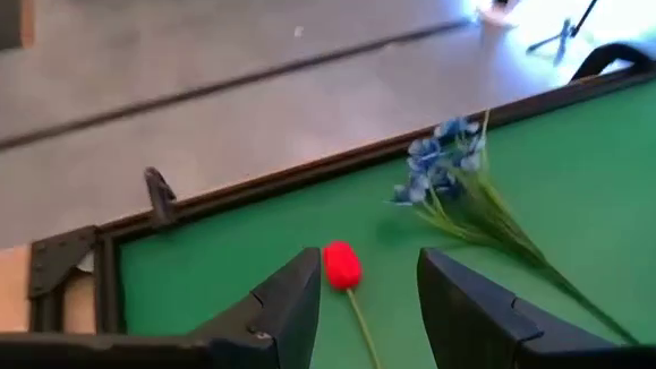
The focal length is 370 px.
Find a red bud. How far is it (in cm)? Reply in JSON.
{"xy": [342, 267], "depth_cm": 35.4}
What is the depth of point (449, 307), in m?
0.078
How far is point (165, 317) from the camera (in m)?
0.352
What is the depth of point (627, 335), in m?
0.343
